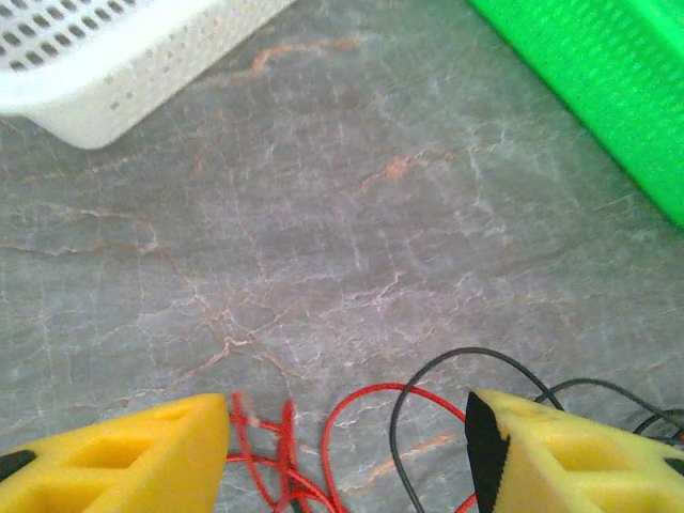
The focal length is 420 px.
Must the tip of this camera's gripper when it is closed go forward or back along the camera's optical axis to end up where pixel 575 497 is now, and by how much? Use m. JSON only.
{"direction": "back", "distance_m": 0.040}

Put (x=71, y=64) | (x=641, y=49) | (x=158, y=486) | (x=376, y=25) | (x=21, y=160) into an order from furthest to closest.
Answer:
1. (x=376, y=25)
2. (x=641, y=49)
3. (x=21, y=160)
4. (x=71, y=64)
5. (x=158, y=486)

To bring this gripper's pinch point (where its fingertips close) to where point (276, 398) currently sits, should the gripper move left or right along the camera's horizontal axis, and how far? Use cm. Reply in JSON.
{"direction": "left", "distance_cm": 3.3}

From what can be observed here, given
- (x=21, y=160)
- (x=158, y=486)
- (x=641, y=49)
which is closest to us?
(x=158, y=486)

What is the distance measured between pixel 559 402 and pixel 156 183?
10.91 inches

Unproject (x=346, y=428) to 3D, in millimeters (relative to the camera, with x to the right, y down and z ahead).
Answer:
(5, 92, 226)

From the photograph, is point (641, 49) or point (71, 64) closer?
point (71, 64)

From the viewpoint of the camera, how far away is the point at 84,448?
0.070 metres

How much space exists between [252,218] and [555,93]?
10.33 inches

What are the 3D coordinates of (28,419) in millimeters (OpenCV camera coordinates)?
(-142, 74, 191)

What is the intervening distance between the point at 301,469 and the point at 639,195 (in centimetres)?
32.4

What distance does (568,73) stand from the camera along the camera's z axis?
0.307 metres

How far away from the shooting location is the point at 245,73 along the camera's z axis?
27.0 cm

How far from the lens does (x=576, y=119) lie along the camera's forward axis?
0.335 meters

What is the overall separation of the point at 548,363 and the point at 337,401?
0.142m

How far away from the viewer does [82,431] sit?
0.073m

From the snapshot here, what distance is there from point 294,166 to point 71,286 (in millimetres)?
139

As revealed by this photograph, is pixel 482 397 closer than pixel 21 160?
Yes

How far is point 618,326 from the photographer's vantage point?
0.290 metres

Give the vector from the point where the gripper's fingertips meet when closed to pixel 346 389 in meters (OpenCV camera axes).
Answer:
(0.004, 0.038, 0.138)

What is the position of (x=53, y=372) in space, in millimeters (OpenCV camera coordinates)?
(-135, 55, 199)

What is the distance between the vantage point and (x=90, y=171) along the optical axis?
8.99 inches

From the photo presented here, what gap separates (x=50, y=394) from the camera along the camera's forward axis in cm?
19.6

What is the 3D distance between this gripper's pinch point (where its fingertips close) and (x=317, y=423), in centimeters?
14.0

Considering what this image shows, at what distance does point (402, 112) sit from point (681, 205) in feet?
0.717

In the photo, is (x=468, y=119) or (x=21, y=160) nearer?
(x=21, y=160)

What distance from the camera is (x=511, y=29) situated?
1.051 ft
